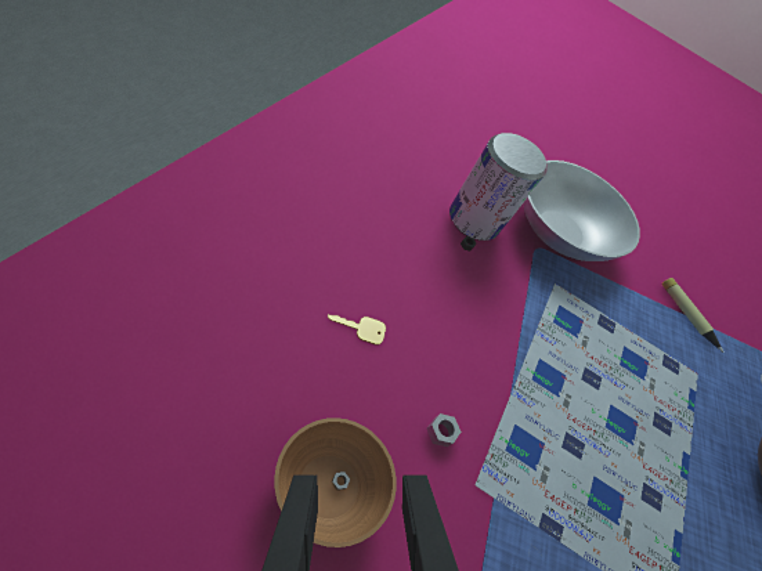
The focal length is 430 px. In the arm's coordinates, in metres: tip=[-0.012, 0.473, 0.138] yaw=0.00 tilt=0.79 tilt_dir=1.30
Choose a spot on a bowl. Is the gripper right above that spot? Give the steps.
Bowl: at (331, 458)
Going straight down, the gripper lands at: (301, 530)
Gap right in the picture ≈ 0.027 m
Gap up in the picture ≈ 0.060 m
Picture right, in the arm's axes = (cos(yaw), sin(yaw)) = (cos(0.00), sin(0.00)) = (1.000, 0.000)
Picture up, in the arm's axes = (-sin(yaw), cos(yaw)) = (0.000, 1.000)
Move = gap right × picture right + gap up × picture up = 0.027 × (1.000, 0.000) + 0.060 × (0.000, 1.000) = (0.027, 0.060) m
Goal = tip + move = (-0.012, 0.473) + (0.027, 0.060) = (0.015, 0.533) m
Distance to move = √(0.027² + 0.060²) = 0.066 m
Lined up (within 0.02 m)? 0.066 ≥ 0.02, so no
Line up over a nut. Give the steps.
Nut: at (346, 480)
Going straight down, the gripper lands at: (301, 530)
Gap right in the picture ≈ 0.039 m
Gap up in the picture ≈ 0.041 m
Picture right, in the arm's axes = (cos(yaw), sin(yaw)) = (cos(0.00), sin(0.00)) = (1.000, 0.000)
Picture up, in the arm's axes = (-sin(yaw), cos(yaw)) = (0.000, 1.000)
Move = gap right × picture right + gap up × picture up = 0.039 × (1.000, 0.000) + 0.041 × (0.000, 1.000) = (0.039, 0.041) m
Goal = tip + move = (-0.012, 0.473) + (0.039, 0.041) = (0.027, 0.514) m
Distance to move = √(0.039² + 0.041²) = 0.057 m
Already lined up (within 0.02 m)? 0.057 ≥ 0.02, so no
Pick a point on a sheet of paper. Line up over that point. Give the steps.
Sheet of paper: at (599, 447)
Going straight down, the gripper lands at: (301, 530)
Gap right in the picture ≈ 0.314 m
Gap up in the picture ≈ 0.088 m
Picture right, in the arm's axes = (cos(yaw), sin(yaw)) = (cos(0.00), sin(0.00)) = (1.000, 0.000)
Picture up, in the arm's axes = (-sin(yaw), cos(yaw)) = (0.000, 1.000)
Move = gap right × picture right + gap up × picture up = 0.314 × (1.000, 0.000) + 0.088 × (0.000, 1.000) = (0.314, 0.088) m
Goal = tip + move = (-0.012, 0.473) + (0.314, 0.088) = (0.302, 0.561) m
Distance to move = √(0.314² + 0.088²) = 0.326 m
Already lined up (within 0.02 m)? 0.326 ≥ 0.02, so no
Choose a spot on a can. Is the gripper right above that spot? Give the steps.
Can: at (497, 185)
Going straight down, the gripper lands at: (301, 530)
Gap right in the picture ≈ 0.192 m
Gap up in the picture ≈ 0.353 m
Picture right, in the arm's axes = (cos(yaw), sin(yaw)) = (cos(0.00), sin(0.00)) = (1.000, 0.000)
Picture up, in the arm's axes = (-sin(yaw), cos(yaw)) = (0.000, 1.000)
Move = gap right × picture right + gap up × picture up = 0.192 × (1.000, 0.000) + 0.353 × (0.000, 1.000) = (0.192, 0.353) m
Goal = tip + move = (-0.012, 0.473) + (0.192, 0.353) = (0.180, 0.826) m
Distance to move = √(0.192² + 0.353²) = 0.402 m
Lined up (within 0.02 m)? 0.402 ≥ 0.02, so no
